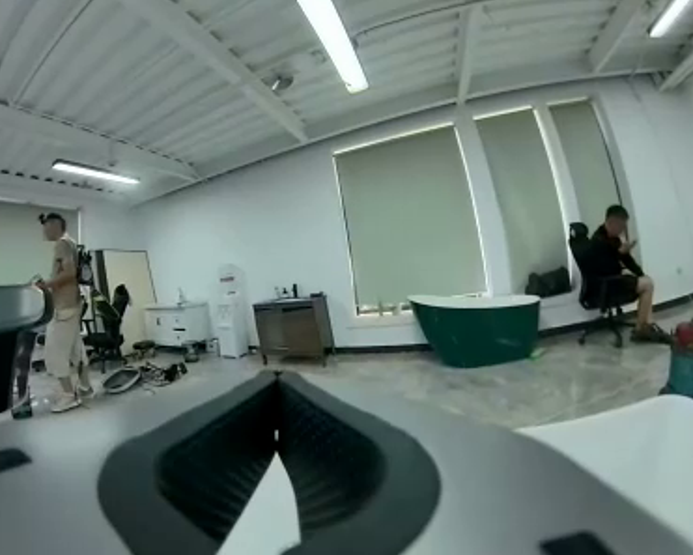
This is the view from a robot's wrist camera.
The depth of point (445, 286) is 11.9 feet.
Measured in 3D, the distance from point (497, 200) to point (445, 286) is 4.0 feet.
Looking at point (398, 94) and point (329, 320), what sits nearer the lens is point (398, 94).
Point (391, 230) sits 12.3 feet from the camera.
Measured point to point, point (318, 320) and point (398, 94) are 9.6 feet apart.
